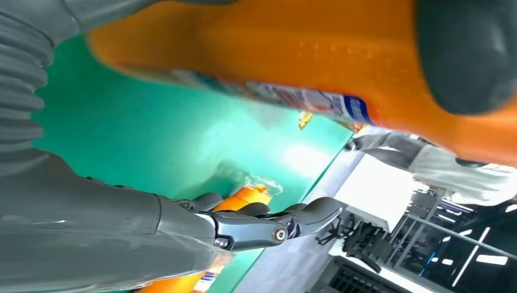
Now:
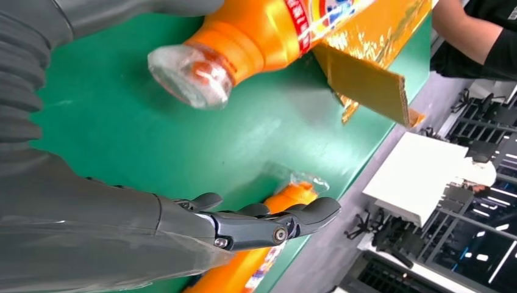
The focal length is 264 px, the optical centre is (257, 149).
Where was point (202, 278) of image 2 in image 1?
hidden
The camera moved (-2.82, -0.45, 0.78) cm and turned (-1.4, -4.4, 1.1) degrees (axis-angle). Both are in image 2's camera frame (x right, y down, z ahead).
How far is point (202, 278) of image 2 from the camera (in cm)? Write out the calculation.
Match in image 1: hidden, so can't triangulate
Estimated depth ~ 27.5 cm
